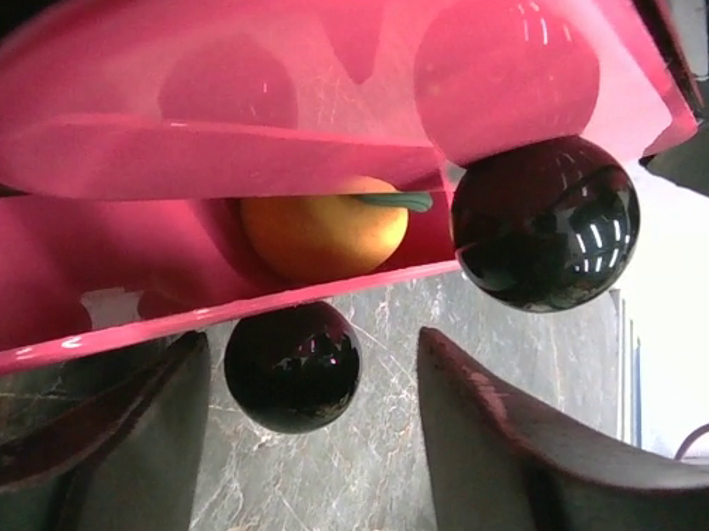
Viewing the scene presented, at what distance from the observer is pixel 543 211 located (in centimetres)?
9.7

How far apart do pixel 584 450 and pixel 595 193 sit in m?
0.040

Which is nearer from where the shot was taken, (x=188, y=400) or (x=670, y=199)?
(x=188, y=400)

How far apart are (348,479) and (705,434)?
0.685 m

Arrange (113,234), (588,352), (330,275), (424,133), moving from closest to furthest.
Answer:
(424,133), (113,234), (330,275), (588,352)

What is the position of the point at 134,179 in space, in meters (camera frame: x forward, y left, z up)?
(0.069, 0.025, 0.010)

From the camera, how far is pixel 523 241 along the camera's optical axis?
9.8cm

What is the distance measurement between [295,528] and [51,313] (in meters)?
0.098

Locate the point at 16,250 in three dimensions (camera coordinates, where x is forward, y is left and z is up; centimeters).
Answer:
(11.3, 6.5, 0.3)

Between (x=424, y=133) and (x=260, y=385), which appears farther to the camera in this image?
(x=260, y=385)

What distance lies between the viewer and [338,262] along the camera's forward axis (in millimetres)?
151

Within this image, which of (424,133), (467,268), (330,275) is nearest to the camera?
(424,133)

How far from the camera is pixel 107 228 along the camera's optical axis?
0.129 m

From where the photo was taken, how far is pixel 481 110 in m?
0.080

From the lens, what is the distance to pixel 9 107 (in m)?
0.048

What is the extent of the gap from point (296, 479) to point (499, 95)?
0.454ft

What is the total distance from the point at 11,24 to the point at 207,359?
10.4cm

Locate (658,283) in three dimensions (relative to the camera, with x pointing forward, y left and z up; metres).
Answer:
(0.654, -0.317, -0.019)

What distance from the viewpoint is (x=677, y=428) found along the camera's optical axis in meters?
0.750

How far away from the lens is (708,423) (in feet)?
2.436

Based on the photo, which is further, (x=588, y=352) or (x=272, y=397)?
(x=588, y=352)

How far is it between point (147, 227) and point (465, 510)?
9.0 cm

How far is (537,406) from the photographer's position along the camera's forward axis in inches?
3.79
